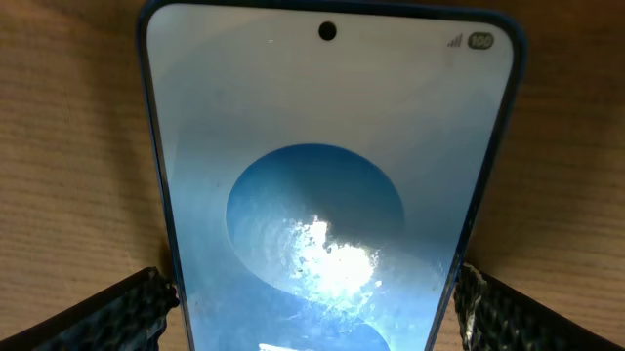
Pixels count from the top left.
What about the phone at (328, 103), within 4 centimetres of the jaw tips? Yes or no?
No
